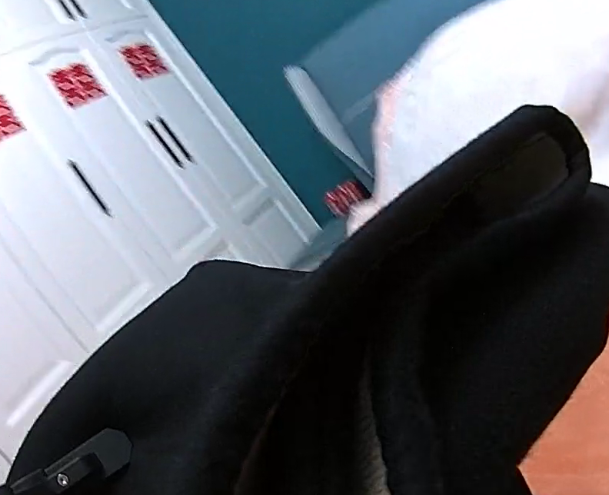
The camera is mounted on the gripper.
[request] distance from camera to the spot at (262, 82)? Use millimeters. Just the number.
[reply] 1972
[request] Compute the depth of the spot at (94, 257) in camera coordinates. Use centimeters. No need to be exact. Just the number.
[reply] 139
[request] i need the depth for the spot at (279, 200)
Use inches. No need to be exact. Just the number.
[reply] 84
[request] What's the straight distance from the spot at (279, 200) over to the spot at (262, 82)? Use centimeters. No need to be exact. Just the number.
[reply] 54
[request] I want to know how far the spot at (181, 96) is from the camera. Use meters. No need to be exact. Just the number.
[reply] 1.96
